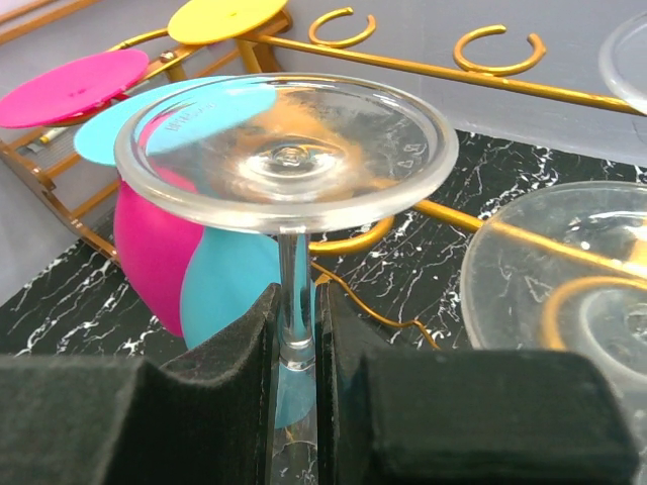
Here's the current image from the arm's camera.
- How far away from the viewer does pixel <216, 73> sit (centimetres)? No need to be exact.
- approx. 64 cm
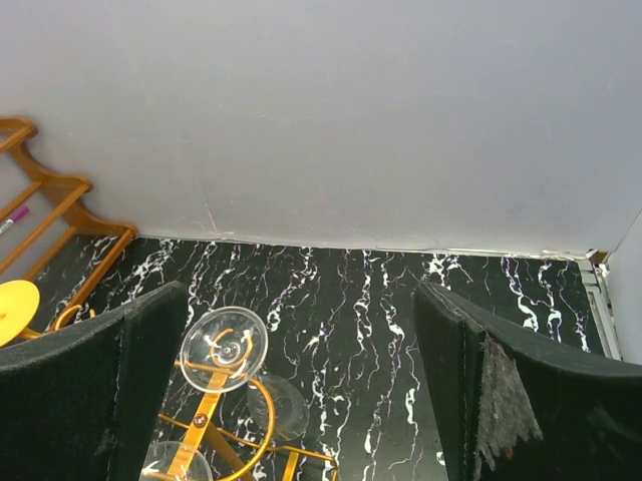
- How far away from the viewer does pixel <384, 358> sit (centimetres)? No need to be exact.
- approx. 64 cm
